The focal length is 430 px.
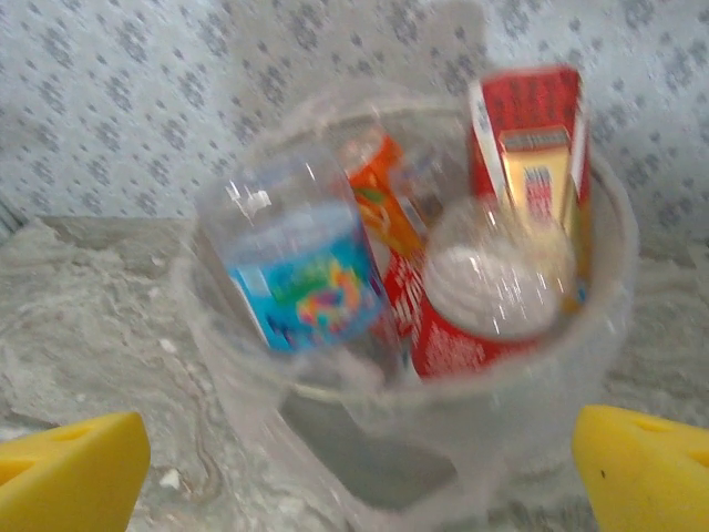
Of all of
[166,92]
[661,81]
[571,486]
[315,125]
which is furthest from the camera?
[166,92]

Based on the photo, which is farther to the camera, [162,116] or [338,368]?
[162,116]

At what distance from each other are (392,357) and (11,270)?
0.778 metres

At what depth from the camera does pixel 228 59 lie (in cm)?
53.8

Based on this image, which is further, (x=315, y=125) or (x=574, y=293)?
(x=315, y=125)

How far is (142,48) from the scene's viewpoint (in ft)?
1.801

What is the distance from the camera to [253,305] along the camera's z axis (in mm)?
200

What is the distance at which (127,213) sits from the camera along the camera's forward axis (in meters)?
0.778

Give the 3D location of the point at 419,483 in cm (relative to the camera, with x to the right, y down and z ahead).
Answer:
(3.0, 10.3, 20.3)

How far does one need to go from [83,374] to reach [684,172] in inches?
31.53

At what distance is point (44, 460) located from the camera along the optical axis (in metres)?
0.070

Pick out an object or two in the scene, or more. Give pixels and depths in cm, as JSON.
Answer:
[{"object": "heaped plastic bottles", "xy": [300, 278], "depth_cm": 18.9}]

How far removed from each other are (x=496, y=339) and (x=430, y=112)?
0.218 m

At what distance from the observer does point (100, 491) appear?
0.078m

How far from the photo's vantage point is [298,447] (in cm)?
20.9

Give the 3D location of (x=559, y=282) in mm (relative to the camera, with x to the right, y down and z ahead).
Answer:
(95, 7, 200)

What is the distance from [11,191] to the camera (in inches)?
31.28

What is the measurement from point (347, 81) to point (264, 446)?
1.466 feet
